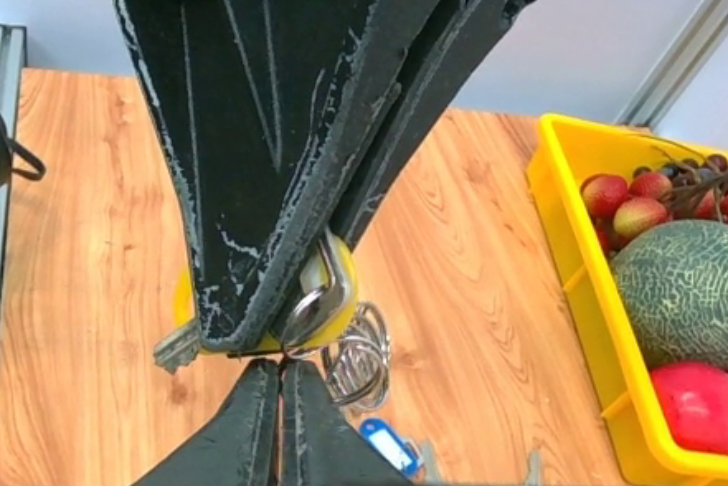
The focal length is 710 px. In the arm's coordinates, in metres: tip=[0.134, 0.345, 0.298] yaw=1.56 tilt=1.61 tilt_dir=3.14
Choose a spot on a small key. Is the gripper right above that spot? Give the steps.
Small key: pixel (177, 349)
Going straight down, the gripper lands at: (251, 382)
Offset right in the image ~ -0.016 m
Offset up in the image ~ 0.005 m
Image right, in the arm's axes = (cos(yaw), sin(yaw)) = (cos(1.56), sin(1.56)) = (0.011, 1.000)
Image up, in the arm's axes = (-sin(yaw), cos(yaw)) = (-1.000, 0.011)
Move = offset right * image right + offset up * image up = -0.016 * (0.011, 1.000) + 0.005 * (-1.000, 0.011) = (-0.005, -0.016) m
Goal = tip + move = (0.134, 0.345) + (-0.005, -0.016) = (0.129, 0.329) m
Length of the move = sqrt((-0.005)**2 + (-0.016)**2) = 0.017 m
Lined up (within 0.02 m)? 0.017 < 0.02, so yes
